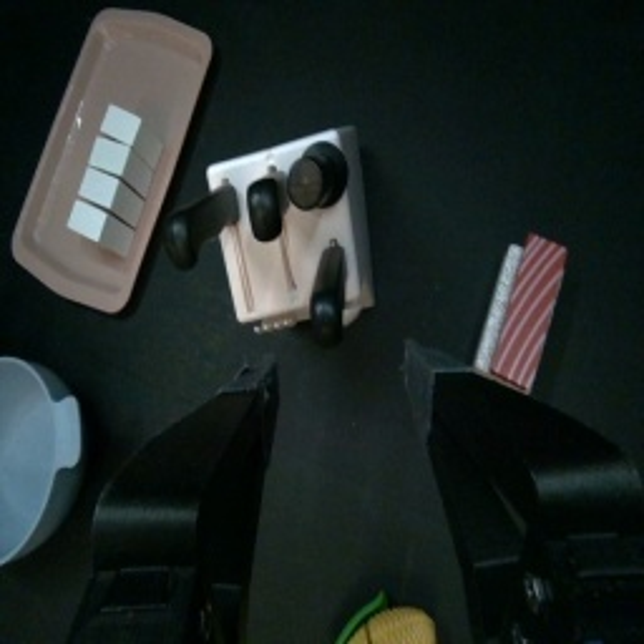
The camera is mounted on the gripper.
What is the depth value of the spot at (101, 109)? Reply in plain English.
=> The distance between the lens and the spot at (101, 109) is 41.3 cm.
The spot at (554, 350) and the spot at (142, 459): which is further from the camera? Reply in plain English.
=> Comparing how far the spot at (554, 350) and the spot at (142, 459) are from the camera, the farther is the spot at (554, 350).
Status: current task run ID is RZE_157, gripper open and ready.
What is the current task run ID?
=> The current task run ID is RZE_157.
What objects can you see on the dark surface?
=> A pink tray holding white blocks, a white box with black levers and a knob, a bluish-grey bowl, a striped block beside a speckled silvery one, and a yellow corn-like item
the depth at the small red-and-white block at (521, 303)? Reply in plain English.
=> The depth of the small red-and-white block at (521, 303) is 27.6 cm.
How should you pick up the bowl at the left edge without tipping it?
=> Grip it gently by the rim or side handle and keep it level as you lift.
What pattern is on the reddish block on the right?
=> Diagonal white stripes
